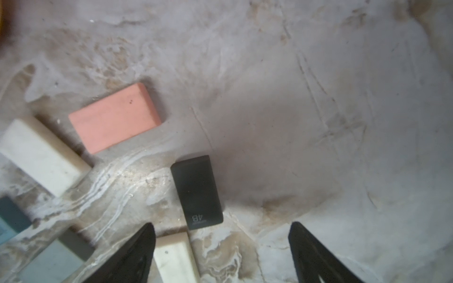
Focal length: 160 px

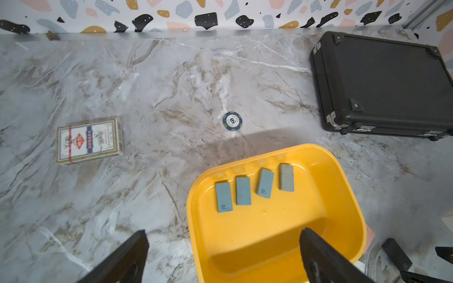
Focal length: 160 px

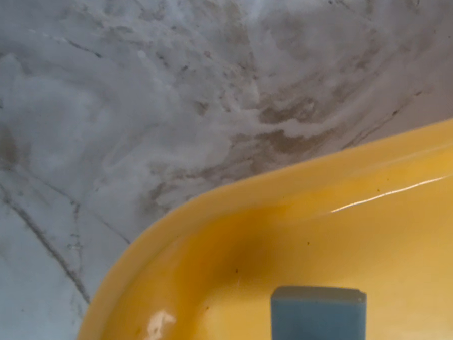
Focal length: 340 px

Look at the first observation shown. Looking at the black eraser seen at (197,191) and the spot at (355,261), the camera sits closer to the black eraser seen at (197,191).
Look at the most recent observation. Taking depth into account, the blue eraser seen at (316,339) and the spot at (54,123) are 12.5 centimetres apart.
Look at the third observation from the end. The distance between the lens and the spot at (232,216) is 11.9 centimetres.
